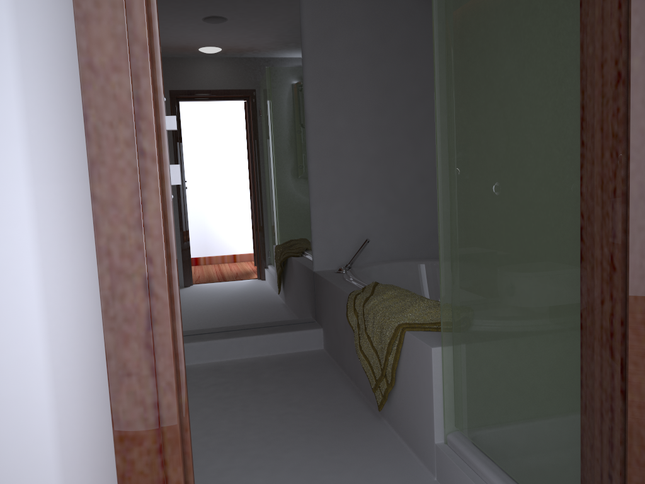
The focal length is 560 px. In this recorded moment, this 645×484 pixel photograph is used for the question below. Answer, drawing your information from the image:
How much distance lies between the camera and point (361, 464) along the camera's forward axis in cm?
199

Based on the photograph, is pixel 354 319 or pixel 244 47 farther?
pixel 244 47

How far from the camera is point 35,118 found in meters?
0.69

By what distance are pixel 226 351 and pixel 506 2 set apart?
8.12ft

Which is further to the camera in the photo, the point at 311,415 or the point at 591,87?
the point at 311,415

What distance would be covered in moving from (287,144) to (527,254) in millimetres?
2244

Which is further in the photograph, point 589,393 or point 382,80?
point 382,80

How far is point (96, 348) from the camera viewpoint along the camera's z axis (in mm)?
734

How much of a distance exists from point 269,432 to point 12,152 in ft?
6.01

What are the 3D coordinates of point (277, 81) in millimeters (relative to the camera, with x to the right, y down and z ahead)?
(-270, -961, 3348)

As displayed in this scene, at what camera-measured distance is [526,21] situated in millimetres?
1299

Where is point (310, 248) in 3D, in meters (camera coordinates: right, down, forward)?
(-0.07, 0.04, 3.49)

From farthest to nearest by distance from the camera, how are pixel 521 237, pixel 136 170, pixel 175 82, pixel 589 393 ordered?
1. pixel 175 82
2. pixel 521 237
3. pixel 589 393
4. pixel 136 170

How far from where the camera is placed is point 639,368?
0.85 metres

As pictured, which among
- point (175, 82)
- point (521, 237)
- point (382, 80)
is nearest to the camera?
point (521, 237)

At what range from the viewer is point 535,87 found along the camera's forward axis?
1286mm

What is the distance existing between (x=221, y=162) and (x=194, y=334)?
3.43 feet

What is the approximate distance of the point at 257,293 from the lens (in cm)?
344

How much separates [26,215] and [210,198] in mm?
2646

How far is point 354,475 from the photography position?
192cm

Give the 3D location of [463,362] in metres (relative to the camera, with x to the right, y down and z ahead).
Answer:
(0.44, 0.37, 1.74)

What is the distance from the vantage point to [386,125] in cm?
355

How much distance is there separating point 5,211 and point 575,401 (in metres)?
1.16
